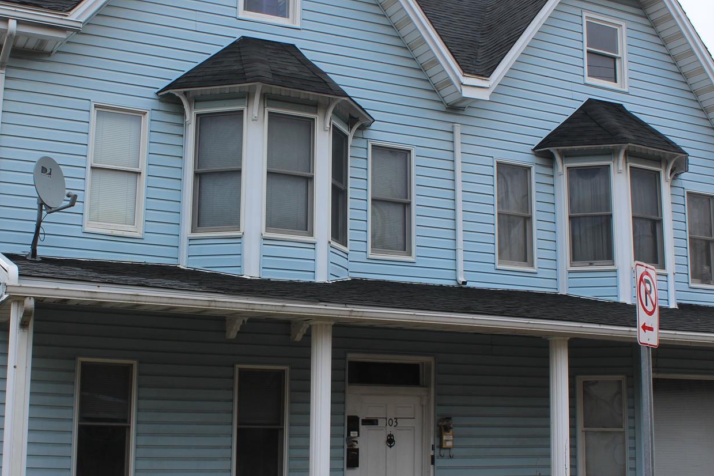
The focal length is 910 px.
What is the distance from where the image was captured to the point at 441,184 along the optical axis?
13.5 m

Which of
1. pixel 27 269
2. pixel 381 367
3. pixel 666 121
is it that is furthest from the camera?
pixel 666 121

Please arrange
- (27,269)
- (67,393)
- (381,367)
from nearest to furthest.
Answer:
(27,269)
(67,393)
(381,367)

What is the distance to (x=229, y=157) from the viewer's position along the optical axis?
1124cm

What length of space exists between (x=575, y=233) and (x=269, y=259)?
545 cm

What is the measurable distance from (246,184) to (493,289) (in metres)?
4.40

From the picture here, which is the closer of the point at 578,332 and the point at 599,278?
the point at 578,332

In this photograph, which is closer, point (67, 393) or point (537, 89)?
point (67, 393)

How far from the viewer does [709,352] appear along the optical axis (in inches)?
591

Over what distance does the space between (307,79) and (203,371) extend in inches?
153

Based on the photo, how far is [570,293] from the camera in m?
14.1

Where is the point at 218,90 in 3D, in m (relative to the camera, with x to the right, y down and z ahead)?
(-1.73, -1.84, 11.22)

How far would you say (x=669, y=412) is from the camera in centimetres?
1459

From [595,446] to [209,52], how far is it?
8.17m

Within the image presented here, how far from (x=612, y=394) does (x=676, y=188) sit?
3.57 m

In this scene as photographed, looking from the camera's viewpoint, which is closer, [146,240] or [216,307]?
[216,307]

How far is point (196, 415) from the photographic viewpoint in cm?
1107

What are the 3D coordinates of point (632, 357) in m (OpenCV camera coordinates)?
(4.08, 1.78, 14.03)

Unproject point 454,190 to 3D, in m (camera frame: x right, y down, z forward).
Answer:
(1.43, -0.70, 13.56)

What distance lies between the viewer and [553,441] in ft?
37.4

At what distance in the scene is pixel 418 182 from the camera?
43.6 feet

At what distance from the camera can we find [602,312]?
12507 millimetres

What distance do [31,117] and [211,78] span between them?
2.22 metres
